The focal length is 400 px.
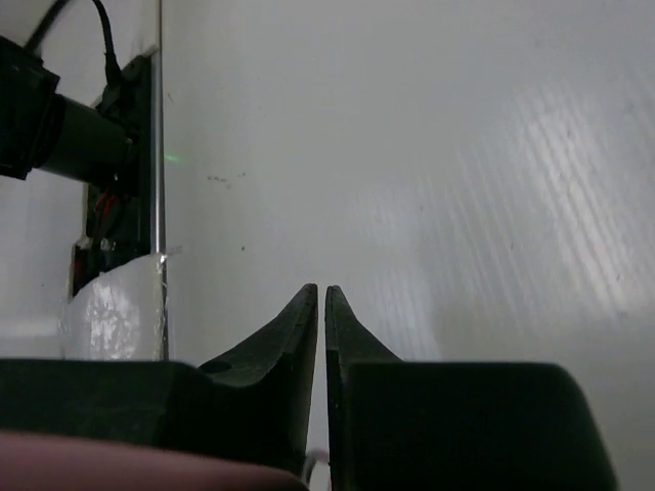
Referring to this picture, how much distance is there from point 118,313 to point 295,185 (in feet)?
0.613

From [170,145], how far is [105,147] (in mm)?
50

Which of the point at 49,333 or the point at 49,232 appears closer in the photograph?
the point at 49,333

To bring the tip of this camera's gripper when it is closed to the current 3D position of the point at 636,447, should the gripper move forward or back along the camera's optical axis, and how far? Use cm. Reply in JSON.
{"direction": "back", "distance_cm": 1.9}

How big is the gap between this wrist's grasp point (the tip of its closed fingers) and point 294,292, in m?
0.080

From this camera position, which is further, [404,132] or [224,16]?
[224,16]

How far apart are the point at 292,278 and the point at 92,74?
0.402 meters

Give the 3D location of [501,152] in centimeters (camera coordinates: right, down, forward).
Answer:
(7.3, -3.9, 17.5)

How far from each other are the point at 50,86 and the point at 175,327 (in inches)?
7.62

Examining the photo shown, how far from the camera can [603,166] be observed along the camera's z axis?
15.2cm

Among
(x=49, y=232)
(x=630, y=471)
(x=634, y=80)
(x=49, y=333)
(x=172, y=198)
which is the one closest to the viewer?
(x=630, y=471)

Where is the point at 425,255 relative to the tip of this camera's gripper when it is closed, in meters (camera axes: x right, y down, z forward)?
(0.047, -0.013, 0.037)

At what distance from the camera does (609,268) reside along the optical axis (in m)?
0.145

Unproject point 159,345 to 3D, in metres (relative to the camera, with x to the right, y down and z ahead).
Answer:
(-0.125, 0.072, 0.281)

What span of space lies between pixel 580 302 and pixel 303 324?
10.9 centimetres

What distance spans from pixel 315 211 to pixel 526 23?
137 mm

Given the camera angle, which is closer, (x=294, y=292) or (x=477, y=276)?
(x=477, y=276)

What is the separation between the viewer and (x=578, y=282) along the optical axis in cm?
14.9

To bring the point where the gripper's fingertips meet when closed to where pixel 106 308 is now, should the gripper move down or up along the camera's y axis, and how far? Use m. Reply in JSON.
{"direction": "down", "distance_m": 0.035}

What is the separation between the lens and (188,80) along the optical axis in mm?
338

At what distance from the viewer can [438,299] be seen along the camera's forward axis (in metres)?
0.178

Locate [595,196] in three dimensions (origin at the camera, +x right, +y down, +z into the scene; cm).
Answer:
(9.9, -1.7, 15.2)

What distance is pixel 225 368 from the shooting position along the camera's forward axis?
72 millimetres

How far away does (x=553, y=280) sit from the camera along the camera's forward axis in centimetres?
15.4

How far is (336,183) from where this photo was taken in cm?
22.5

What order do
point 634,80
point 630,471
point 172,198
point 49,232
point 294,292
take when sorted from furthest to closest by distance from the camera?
point 49,232, point 172,198, point 294,292, point 634,80, point 630,471

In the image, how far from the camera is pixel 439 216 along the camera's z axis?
0.186 m
